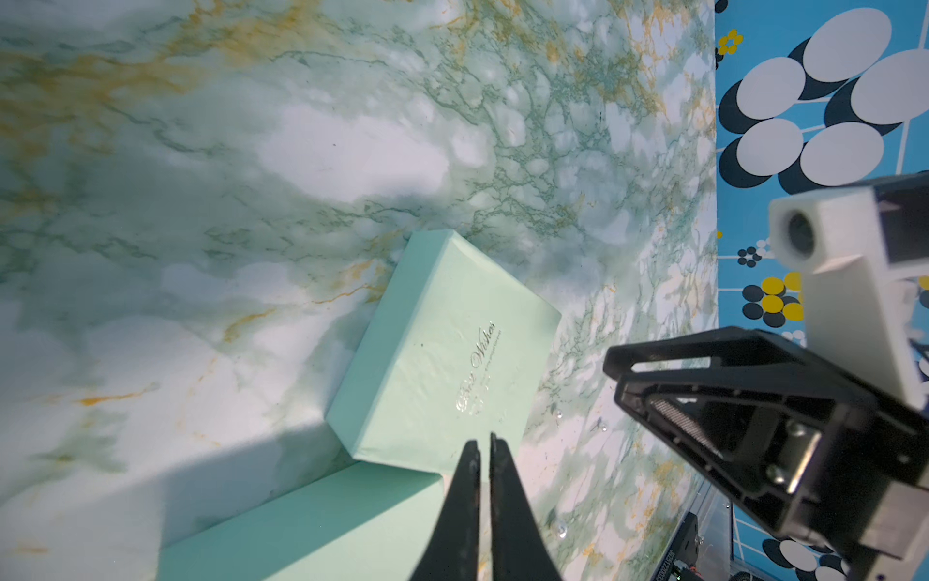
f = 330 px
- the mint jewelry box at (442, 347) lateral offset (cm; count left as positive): +1.4
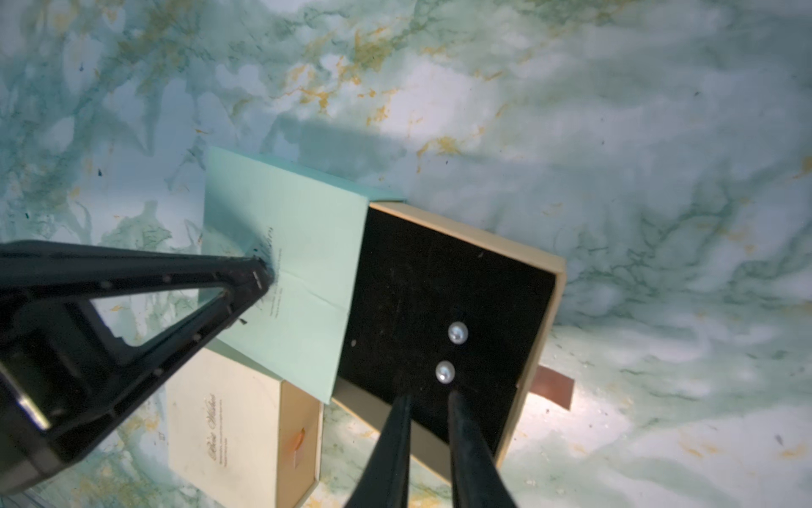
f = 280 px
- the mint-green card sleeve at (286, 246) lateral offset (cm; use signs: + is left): +6.3
